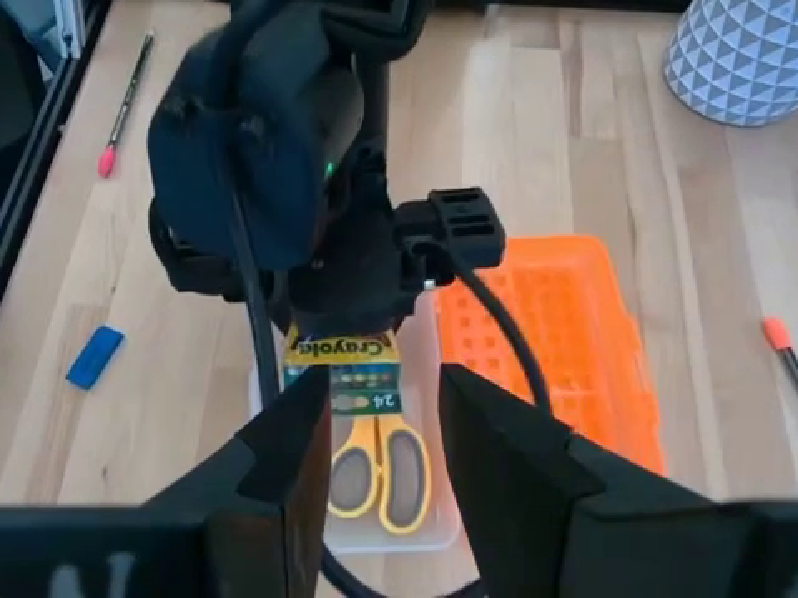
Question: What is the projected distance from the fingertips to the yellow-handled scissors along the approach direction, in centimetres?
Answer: 21.8

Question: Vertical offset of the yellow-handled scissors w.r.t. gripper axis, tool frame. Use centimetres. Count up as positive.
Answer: -18.0

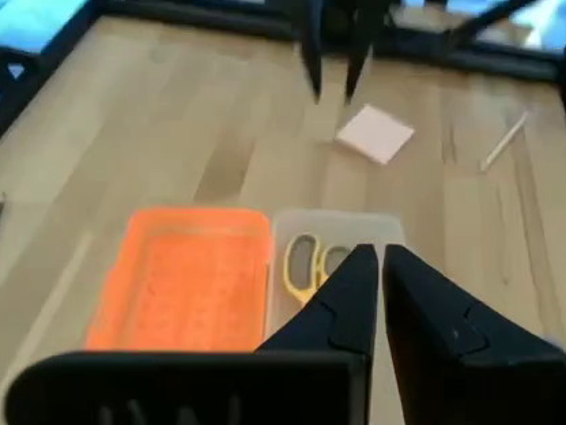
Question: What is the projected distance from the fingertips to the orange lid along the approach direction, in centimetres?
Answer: 24.5

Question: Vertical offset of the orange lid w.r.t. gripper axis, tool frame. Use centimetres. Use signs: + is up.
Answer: -17.7

